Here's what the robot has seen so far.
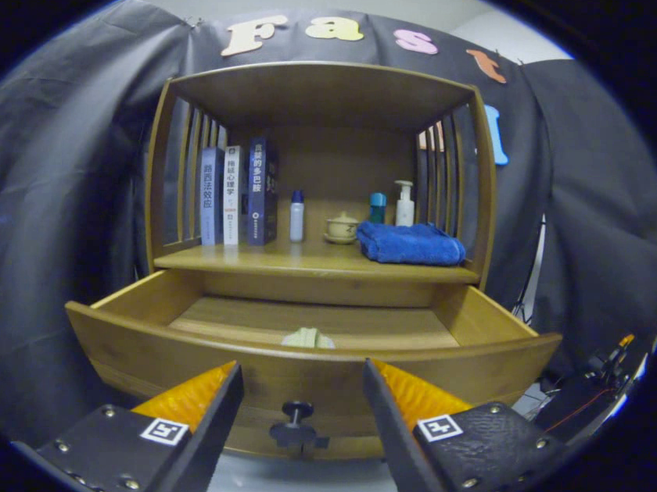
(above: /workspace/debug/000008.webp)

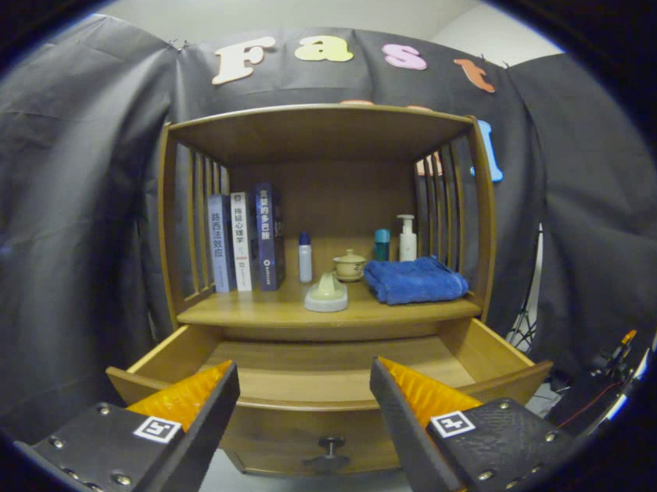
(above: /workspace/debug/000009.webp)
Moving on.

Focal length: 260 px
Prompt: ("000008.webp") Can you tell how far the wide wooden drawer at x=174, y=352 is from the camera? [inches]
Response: 6.1 inches

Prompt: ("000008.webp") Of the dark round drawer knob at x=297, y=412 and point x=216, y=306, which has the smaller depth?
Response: the dark round drawer knob at x=297, y=412

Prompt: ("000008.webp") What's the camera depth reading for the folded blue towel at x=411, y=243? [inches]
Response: 16.1 inches

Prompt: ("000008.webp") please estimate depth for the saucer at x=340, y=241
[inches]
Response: 23.4 inches

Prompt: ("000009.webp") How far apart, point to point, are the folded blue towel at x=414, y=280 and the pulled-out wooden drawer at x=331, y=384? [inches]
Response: 9.9 inches

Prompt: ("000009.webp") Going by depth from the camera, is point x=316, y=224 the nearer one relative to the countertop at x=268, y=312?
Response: no

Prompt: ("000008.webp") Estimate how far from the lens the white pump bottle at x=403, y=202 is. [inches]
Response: 23.8 inches

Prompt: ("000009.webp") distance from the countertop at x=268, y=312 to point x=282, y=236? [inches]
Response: 12.2 inches

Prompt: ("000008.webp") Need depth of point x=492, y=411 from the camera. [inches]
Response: 2.4 inches

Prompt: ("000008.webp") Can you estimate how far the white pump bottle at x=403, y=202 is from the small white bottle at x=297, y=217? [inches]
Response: 10.3 inches

